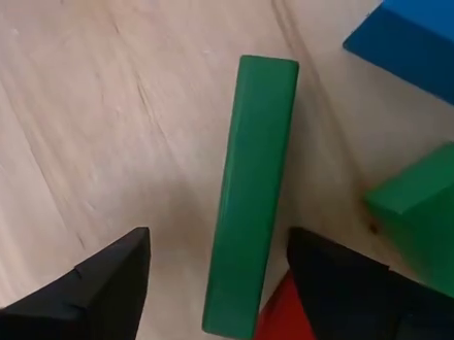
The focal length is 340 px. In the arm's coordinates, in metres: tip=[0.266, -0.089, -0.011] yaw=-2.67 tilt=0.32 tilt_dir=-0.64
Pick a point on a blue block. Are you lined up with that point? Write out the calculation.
Blue block: at (446, 46)
Spot straight below the gripper: (221, 247)
Offset right in the image ≈ 0.047 m
Offset up in the image ≈ 0.050 m
Image right, in the arm's axes = (cos(yaw), sin(yaw)) = (cos(-2.67), sin(-2.67)) = (-0.891, -0.454)
Image up, in the arm's axes = (-sin(yaw), cos(yaw)) = (0.454, -0.891)
Move = offset right × image right + offset up × image up = 0.047 × (-0.891, -0.454) + 0.050 × (0.454, -0.891) = (-0.019, -0.066) m
New position = tip + move = (0.266, -0.089) + (-0.019, -0.066) = (0.247, -0.155) m
Length of the move = √((-0.019)² + (-0.066)²) = 0.069 m
Lined up (within 0.02 m)? 0.069 ≥ 0.02, so no
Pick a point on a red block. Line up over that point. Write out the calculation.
Red block: at (271, 335)
Spot straight below the gripper: (221, 247)
Offset right in the image ≈ 0.016 m
Offset up in the image ≈ -0.026 m
Image right, in the arm's axes = (cos(yaw), sin(yaw)) = (cos(-2.67), sin(-2.67)) = (-0.891, -0.454)
Image up, in the arm's axes = (-sin(yaw), cos(yaw)) = (0.454, -0.891)
Move = offset right × image right + offset up × image up = 0.016 × (-0.891, -0.454) + (-0.026) × (0.454, -0.891) = (-0.026, 0.016) m
New position = tip + move = (0.266, -0.089) + (-0.026, 0.016) = (0.240, -0.073) m
Length of the move = √((-0.026)² + 0.016²) = 0.031 m
Lined up already (within 0.02 m)? 0.031 ≥ 0.02, so no
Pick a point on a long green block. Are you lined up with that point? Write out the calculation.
Long green block: at (251, 185)
Spot straight below the gripper: (221, 247)
Offset right in the image ≈ 0.009 m
Offset up in the image ≈ 0.022 m
Image right, in the arm's axes = (cos(yaw), sin(yaw)) = (cos(-2.67), sin(-2.67)) = (-0.891, -0.454)
Image up, in the arm's axes = (-sin(yaw), cos(yaw)) = (0.454, -0.891)
Move = offset right × image right + offset up × image up = 0.009 × (-0.891, -0.454) + 0.022 × (0.454, -0.891) = (0.002, -0.024) m
New position = tip + move = (0.266, -0.089) + (0.002, -0.024) = (0.268, -0.113) m
Length of the move = √(0.002² + (-0.024)²) = 0.024 m
Lined up (within 0.02 m)? 0.024 ≥ 0.02, so no
